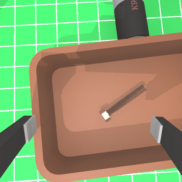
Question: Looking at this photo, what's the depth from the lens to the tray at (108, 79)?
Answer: 16.2 centimetres.

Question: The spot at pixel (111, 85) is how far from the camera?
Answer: 16.1 centimetres.

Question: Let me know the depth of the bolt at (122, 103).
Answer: 14.8 centimetres.

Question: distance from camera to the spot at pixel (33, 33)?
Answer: 17.6 centimetres.

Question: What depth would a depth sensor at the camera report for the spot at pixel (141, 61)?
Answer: 16.2 centimetres.

